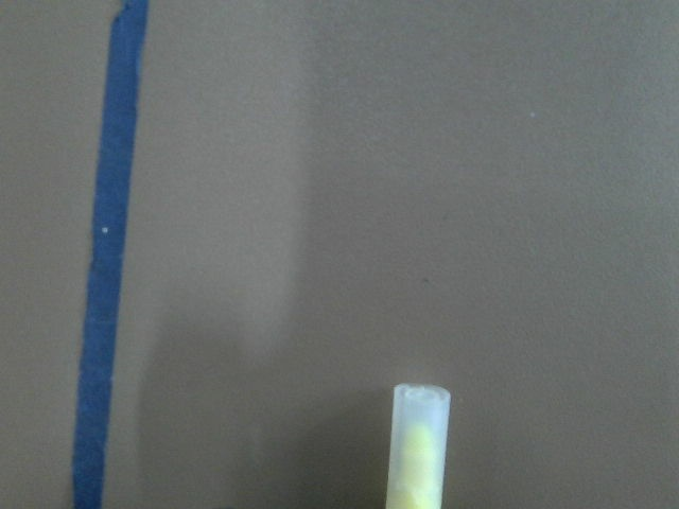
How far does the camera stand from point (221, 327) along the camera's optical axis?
145 mm

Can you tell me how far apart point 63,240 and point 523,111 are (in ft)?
0.46

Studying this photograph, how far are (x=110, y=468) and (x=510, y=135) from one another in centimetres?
15.5

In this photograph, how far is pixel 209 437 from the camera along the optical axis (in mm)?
148

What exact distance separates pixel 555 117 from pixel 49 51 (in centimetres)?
14.7

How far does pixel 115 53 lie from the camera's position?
0.14 m

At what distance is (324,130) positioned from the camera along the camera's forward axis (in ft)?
0.46

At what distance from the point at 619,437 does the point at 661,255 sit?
56mm

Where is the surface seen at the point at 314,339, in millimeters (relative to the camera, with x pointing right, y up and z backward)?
(-8, -26, -145)

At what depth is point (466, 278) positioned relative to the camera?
0.14m

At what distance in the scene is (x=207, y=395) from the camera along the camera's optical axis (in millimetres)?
147

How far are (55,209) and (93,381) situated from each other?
52 mm

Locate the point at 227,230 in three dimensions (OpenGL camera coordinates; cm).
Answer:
(-3.3, 0.7, -14.4)

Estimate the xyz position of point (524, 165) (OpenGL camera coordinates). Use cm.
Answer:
(5.3, 2.5, -14.2)

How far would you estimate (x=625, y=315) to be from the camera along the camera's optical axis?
14.4cm

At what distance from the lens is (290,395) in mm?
147

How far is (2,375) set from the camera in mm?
147

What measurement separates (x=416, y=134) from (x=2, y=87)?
0.395 ft
